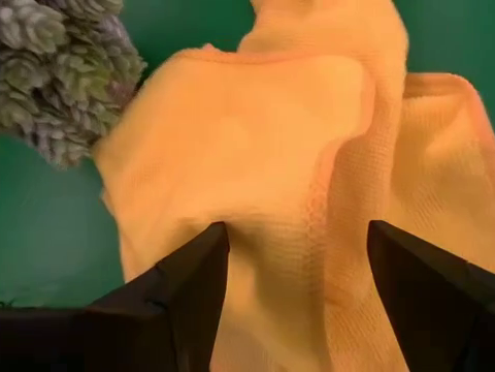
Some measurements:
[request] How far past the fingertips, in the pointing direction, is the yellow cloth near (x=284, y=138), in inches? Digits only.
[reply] 1.4
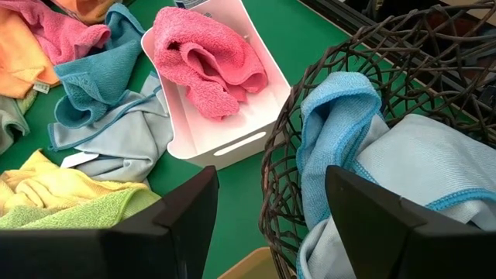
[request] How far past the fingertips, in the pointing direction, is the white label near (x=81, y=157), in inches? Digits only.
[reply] 8.7
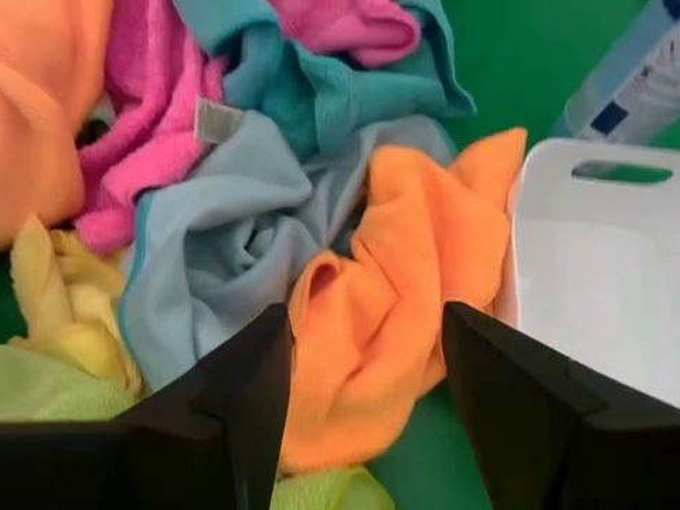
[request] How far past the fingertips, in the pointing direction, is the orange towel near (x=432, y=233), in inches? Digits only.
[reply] 5.7
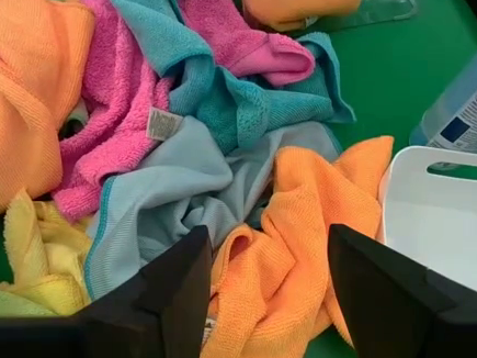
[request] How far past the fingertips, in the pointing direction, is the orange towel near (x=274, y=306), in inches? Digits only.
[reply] 3.8
